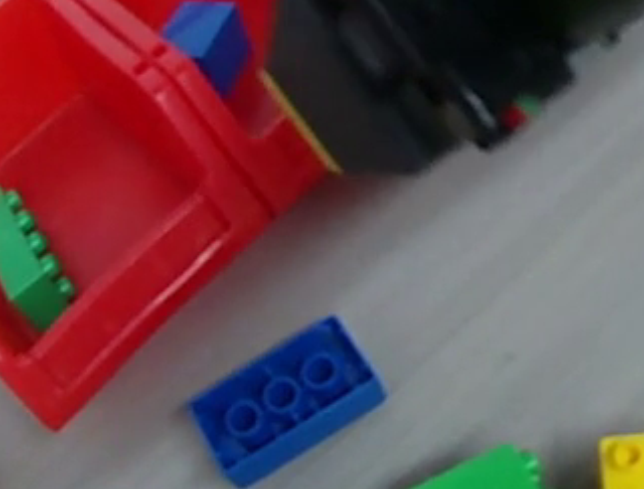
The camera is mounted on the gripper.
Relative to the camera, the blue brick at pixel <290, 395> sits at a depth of 299 mm.
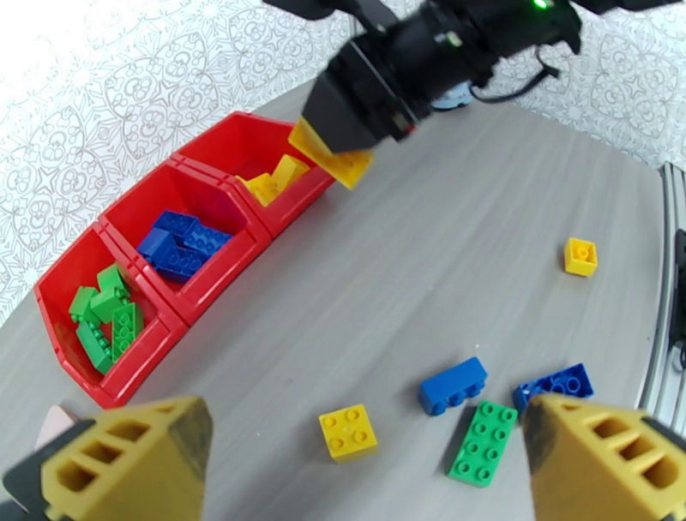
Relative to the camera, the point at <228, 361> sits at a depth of 295 mm.
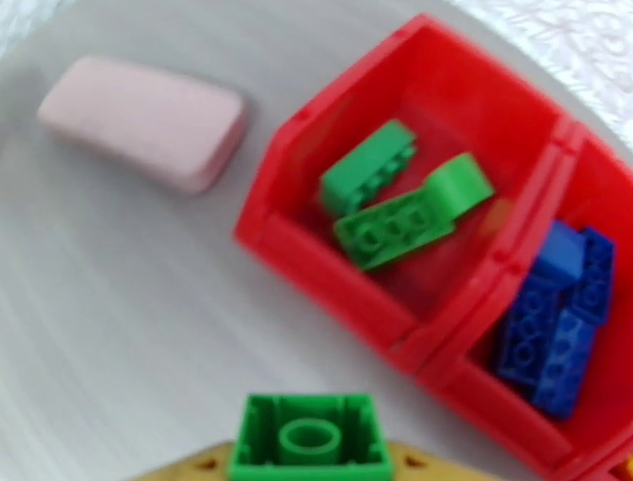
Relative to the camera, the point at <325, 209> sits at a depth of 258 mm.
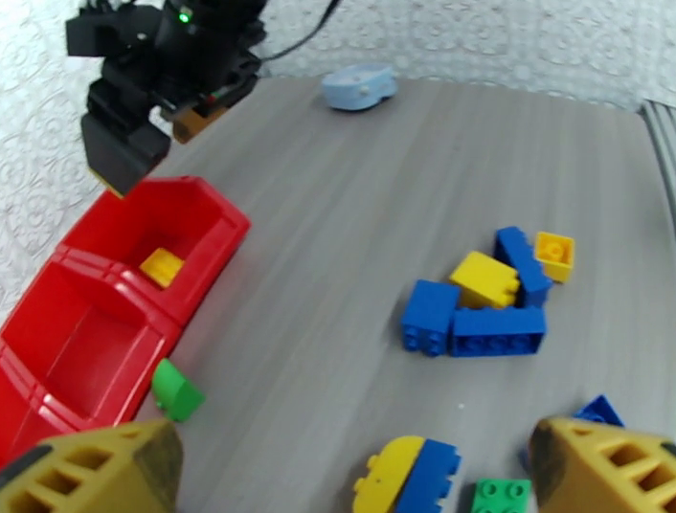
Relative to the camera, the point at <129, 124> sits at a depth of 192 mm.
